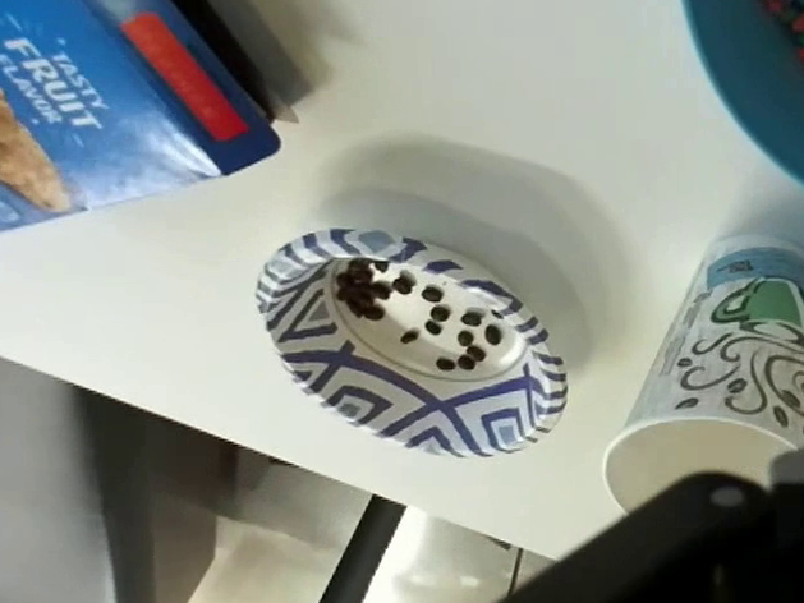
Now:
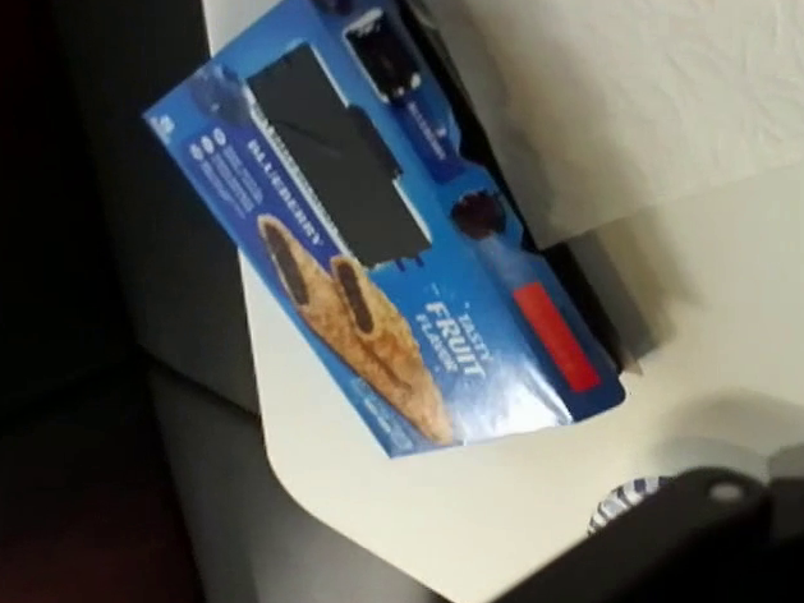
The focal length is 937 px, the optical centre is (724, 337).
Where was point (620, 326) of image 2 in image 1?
[264, 66]
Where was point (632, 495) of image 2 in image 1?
[304, 254]
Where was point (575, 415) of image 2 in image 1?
[223, 168]
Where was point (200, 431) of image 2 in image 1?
out of view
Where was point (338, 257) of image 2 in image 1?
out of view
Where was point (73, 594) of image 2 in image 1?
out of view
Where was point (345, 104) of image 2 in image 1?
out of view
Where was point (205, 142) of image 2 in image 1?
out of view
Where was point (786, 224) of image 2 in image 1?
out of view
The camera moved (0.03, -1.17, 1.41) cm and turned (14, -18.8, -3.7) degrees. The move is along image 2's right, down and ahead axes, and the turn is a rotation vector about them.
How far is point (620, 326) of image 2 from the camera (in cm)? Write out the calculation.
Match in image 1: (264, 66)
Lens distortion: small
With the camera's turn undone = (264, 66) rotated by (-14, 18.8, 3.7) degrees = (623, 301)
Parallax in y = 301 - 326 = -25 px
Pixels from centre = 301 - 337 = -36 px
Depth = (focal length · move down - pixels from centre · move ahead) / parallax = (937 · (-1.17) - (-36) · 1.41) / (-25) = (-1096.29 - (-50.76)) / (-25) = -1045.53 / (-25) = 41.8 cm
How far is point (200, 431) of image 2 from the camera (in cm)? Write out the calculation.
Match in image 1: out of view, so can't triangulate
Depth by eye ≈ 123.1 cm
